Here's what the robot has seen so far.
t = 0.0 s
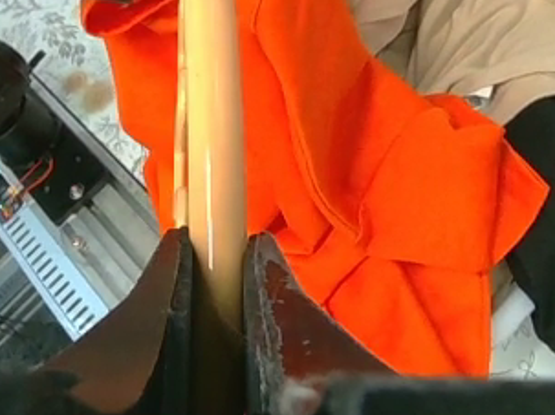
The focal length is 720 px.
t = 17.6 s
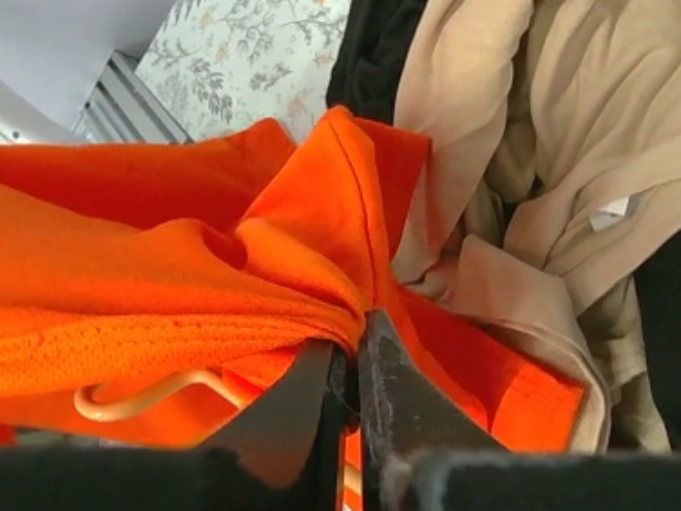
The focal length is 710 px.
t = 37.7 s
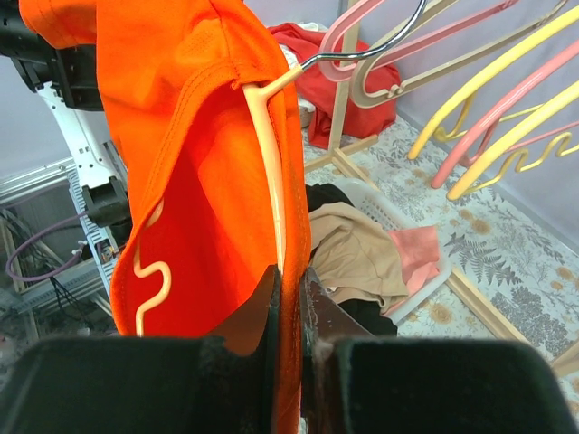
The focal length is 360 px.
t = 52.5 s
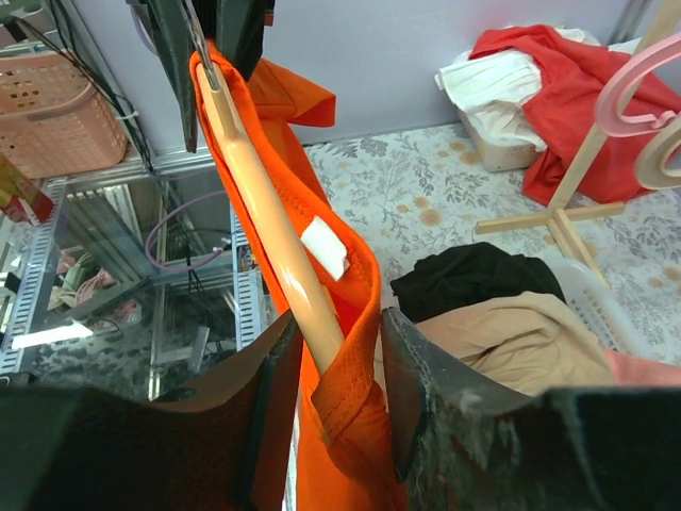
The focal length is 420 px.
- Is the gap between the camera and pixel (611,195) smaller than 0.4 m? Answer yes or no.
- no
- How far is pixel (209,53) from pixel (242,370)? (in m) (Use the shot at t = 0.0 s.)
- They're about 0.081 m apart.
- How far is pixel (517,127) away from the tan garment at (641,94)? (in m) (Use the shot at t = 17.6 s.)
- Straight line: 0.062 m.
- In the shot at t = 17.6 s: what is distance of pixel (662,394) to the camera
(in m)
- Around 0.269 m.
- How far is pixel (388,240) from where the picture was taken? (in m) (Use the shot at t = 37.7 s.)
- 0.588 m or so.
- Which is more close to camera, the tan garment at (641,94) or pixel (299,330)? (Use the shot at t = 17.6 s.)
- Pixel (299,330), it seems.
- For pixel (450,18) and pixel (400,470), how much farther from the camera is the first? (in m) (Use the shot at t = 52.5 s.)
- Roughly 0.670 m farther from the camera.
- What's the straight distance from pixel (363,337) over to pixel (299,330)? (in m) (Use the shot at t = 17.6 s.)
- I get 0.015 m.
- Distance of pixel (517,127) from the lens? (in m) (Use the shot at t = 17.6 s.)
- Roughly 0.340 m.
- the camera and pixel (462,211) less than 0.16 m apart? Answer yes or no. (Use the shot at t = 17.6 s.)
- no
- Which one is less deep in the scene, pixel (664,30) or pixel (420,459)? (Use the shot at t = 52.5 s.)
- Looks like pixel (420,459).
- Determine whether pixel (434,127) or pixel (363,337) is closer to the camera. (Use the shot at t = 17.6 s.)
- Pixel (363,337) is closer.
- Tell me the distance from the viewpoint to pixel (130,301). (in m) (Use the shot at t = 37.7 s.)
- 0.179 m, roughly.
